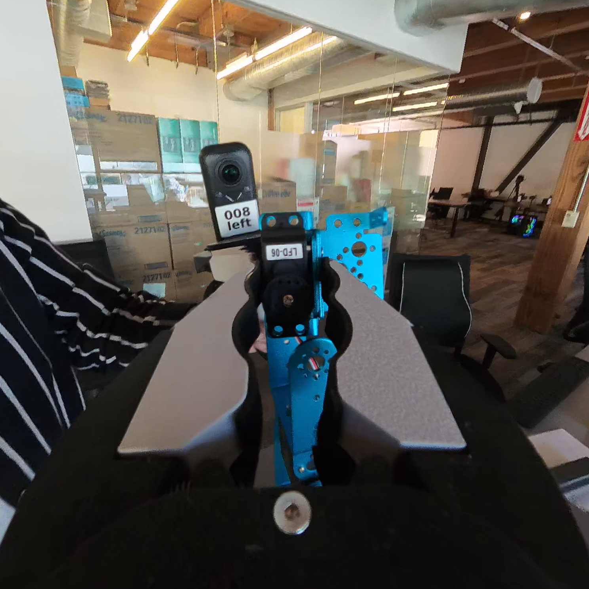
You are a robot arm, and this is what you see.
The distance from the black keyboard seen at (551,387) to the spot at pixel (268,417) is 1.12 metres.
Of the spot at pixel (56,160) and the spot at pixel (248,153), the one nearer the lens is the spot at pixel (248,153).
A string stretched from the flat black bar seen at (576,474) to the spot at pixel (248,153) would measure 1.04 metres.
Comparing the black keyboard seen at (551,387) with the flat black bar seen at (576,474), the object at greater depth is the black keyboard.
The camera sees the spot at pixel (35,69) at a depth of 1.60 metres.
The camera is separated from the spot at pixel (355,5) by 2.46 metres.
